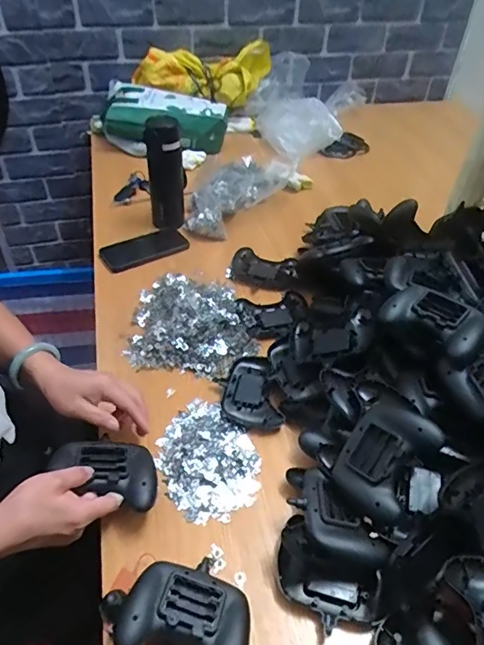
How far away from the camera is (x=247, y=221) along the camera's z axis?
1.130m

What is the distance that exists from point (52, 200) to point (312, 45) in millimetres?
1445

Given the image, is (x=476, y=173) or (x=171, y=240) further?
(x=171, y=240)

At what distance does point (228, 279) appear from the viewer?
96.7 cm

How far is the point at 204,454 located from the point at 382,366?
0.271 m

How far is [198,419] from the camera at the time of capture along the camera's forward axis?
688 millimetres

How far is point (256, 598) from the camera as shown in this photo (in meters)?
0.515

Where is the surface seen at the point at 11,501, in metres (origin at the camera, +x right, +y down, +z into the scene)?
(-0.228, 0.177, 0.471)

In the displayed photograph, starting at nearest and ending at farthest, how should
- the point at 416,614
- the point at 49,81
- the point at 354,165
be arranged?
1. the point at 416,614
2. the point at 354,165
3. the point at 49,81

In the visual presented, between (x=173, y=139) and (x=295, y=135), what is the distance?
0.596 m

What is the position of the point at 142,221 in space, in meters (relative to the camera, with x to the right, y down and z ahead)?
(-0.271, -0.274, 1.301)

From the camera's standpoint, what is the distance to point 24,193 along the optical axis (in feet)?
7.731

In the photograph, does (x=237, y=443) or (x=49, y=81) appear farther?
(x=49, y=81)

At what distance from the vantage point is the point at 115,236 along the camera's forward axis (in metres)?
1.258

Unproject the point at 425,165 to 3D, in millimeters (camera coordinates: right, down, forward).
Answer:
(616, -526, 1601)

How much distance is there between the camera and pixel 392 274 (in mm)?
693

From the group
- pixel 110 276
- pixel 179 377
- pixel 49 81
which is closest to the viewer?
pixel 179 377

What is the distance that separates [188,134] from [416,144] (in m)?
0.780

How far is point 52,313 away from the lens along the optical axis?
6.257ft

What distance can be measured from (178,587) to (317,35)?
1.696 meters

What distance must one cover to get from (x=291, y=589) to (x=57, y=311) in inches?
64.51

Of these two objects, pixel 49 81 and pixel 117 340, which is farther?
pixel 49 81

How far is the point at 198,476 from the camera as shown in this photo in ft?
1.988
